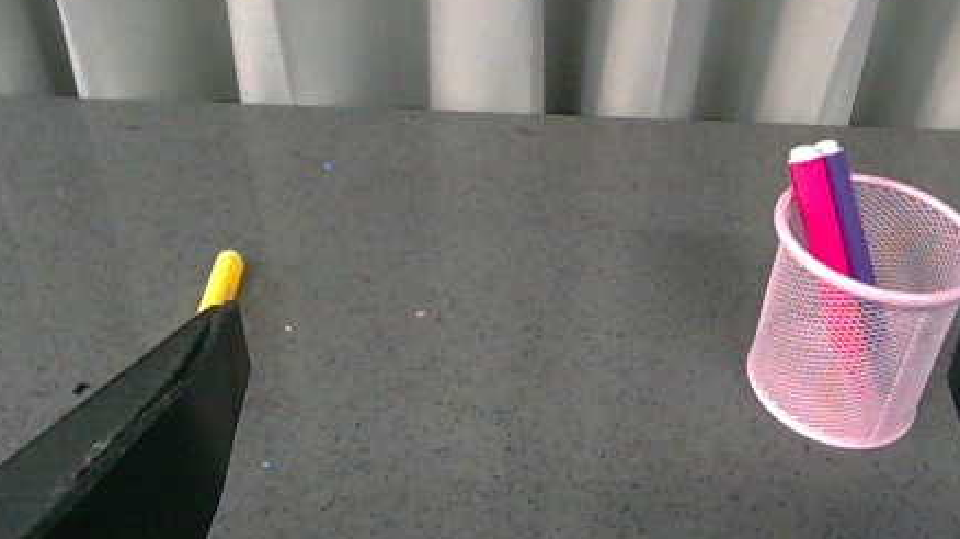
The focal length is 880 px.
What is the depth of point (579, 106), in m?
0.71
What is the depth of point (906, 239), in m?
0.42
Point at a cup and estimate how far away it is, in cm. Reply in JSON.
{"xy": [866, 314], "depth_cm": 36.0}
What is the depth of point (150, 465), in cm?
7.8
